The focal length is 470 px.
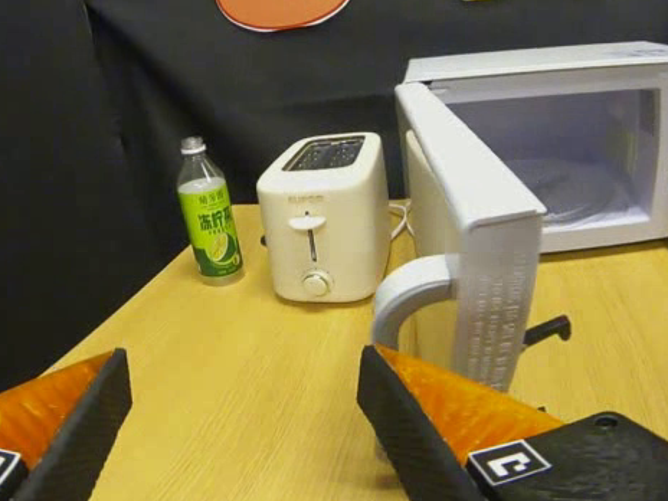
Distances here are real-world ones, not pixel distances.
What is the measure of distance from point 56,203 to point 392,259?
602 millimetres

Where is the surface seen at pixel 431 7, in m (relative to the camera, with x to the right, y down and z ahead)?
(0.182, -0.446, 0.662)

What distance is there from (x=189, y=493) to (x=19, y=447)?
250mm

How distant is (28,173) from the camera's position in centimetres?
67.0

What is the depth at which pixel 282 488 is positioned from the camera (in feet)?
0.94

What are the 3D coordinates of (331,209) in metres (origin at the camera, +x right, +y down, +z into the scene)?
(-0.002, -0.044, 0.438)

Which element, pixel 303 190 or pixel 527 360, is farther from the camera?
pixel 303 190

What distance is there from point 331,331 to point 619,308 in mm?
291

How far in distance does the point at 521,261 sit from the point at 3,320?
0.87m

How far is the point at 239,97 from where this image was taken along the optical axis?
0.76m

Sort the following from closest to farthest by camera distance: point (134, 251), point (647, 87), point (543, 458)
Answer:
1. point (543, 458)
2. point (647, 87)
3. point (134, 251)

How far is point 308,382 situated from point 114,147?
655 millimetres

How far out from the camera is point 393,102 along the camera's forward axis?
2.429 ft

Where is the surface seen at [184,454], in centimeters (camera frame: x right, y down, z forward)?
(-10.5, 18.7, 31.7)

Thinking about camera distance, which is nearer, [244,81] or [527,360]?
[527,360]

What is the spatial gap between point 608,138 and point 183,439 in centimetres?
63.1

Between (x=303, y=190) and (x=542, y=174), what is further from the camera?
(x=542, y=174)

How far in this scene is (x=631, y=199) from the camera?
49.4 centimetres

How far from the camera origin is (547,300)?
435 millimetres

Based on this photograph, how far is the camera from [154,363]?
42.2 centimetres

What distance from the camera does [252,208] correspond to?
797mm

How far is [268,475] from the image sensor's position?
0.30 metres

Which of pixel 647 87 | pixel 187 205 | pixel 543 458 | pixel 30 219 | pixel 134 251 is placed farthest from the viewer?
pixel 134 251
